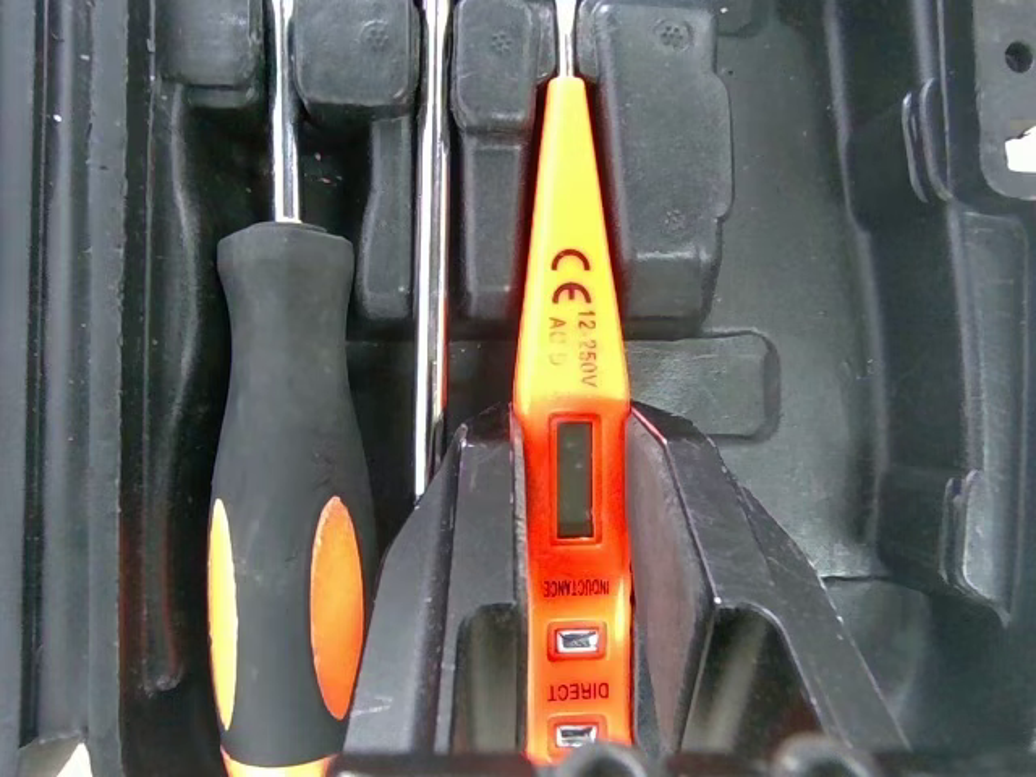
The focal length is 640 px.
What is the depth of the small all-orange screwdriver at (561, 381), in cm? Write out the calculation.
Actual span ≈ 1.6 cm
Endpoints: (513, 382), (626, 381)
Span in the image = √((626 − 513)² + (382 − 381)²) = 113 px
Depth = focal length × actual span ÷ span in the image = 640 × 1.6 ÷ 113 = 9.1 cm
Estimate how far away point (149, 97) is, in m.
0.087
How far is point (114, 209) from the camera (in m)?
0.083
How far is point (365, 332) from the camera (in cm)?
9.9
